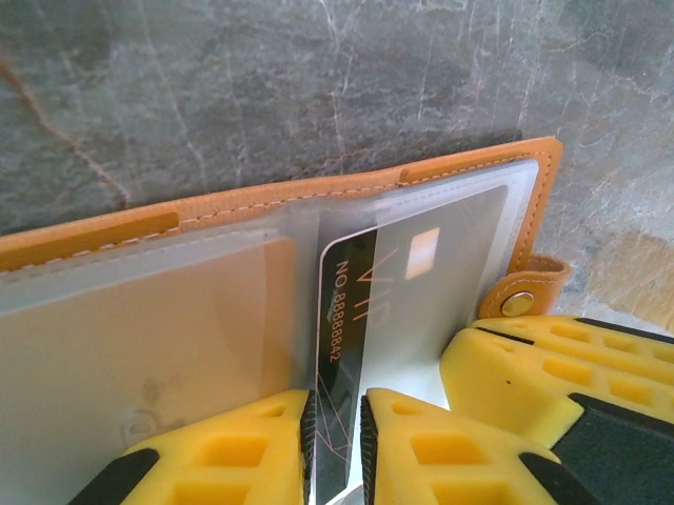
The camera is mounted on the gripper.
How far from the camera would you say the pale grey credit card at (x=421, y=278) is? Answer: 3.7 in
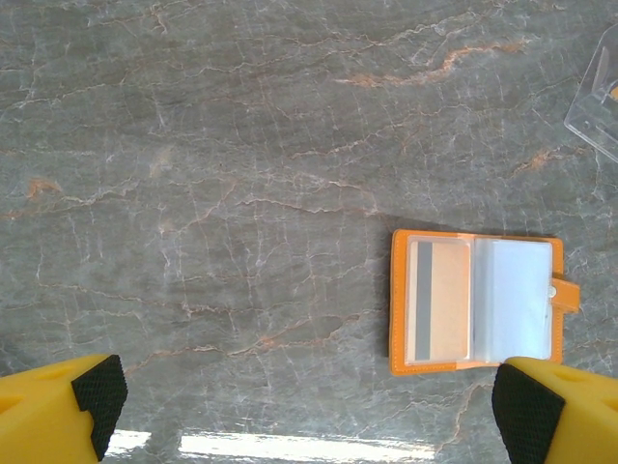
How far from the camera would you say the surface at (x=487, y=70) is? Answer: 12.5 in
